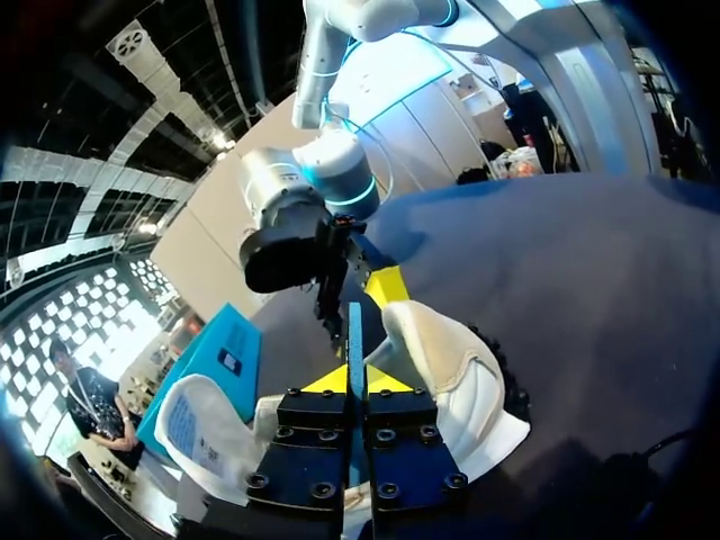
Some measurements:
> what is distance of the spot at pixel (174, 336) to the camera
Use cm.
About 316.1 cm.
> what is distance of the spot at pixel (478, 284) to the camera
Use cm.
About 24.8 cm.
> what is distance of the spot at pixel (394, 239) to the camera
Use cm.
About 53.5 cm.
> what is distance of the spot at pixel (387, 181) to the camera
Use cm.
About 211.9 cm.
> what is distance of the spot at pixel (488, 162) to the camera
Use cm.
About 170.0 cm.
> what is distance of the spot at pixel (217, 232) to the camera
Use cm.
About 207.2 cm.
